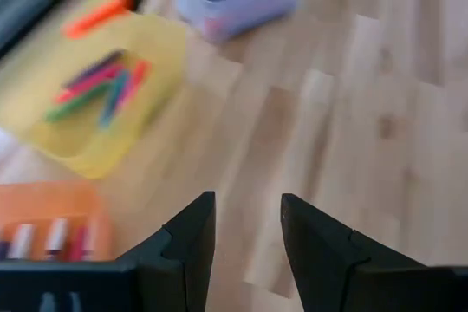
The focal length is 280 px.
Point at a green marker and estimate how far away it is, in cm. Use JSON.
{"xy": [65, 109], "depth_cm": 31.1}
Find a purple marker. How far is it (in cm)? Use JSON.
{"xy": [113, 56], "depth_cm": 35.0}
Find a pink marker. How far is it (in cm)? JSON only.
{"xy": [107, 73], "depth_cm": 33.4}
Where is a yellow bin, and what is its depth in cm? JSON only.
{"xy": [11, 95], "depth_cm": 28.1}
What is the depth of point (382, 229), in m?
0.282
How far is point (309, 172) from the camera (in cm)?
30.5
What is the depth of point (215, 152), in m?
0.308
